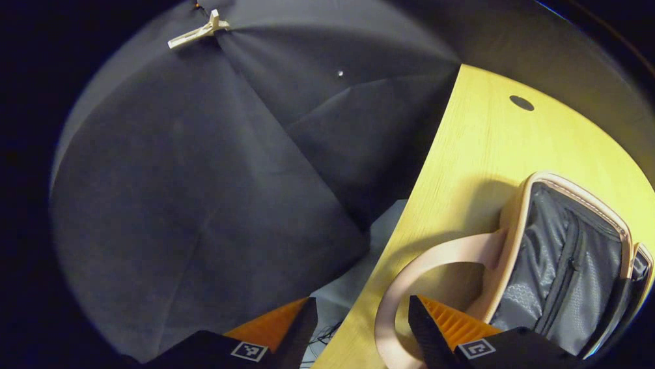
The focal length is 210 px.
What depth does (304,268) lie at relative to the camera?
1.951 feet

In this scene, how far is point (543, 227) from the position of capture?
0.320ft

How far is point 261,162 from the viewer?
397 millimetres

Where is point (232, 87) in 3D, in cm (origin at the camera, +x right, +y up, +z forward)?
(-16.5, 18.6, 29.0)

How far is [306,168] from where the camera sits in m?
0.46

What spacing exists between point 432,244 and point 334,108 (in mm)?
350

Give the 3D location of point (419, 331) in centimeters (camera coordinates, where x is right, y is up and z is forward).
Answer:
(5.2, -10.1, 8.9)

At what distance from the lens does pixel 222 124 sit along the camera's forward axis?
316mm

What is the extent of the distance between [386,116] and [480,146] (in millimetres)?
285

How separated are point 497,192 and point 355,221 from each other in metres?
0.49

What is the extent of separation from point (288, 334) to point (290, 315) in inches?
0.89

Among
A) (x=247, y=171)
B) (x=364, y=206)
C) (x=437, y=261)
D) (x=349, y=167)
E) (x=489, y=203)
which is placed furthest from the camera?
(x=364, y=206)

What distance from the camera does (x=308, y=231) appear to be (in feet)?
1.78

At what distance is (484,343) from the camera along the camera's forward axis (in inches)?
1.66

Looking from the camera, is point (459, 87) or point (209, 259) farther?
point (209, 259)

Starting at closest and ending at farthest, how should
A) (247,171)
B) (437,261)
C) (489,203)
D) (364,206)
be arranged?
(437,261) → (489,203) → (247,171) → (364,206)

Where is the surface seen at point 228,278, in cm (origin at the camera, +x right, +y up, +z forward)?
(-27.8, -26.7, 46.7)

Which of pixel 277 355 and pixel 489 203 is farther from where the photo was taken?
pixel 489 203

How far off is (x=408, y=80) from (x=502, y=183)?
13.91 inches

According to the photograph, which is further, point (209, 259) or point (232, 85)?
point (209, 259)

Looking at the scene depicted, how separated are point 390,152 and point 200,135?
451 millimetres

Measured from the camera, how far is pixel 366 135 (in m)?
0.48

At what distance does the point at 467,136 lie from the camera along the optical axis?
234mm
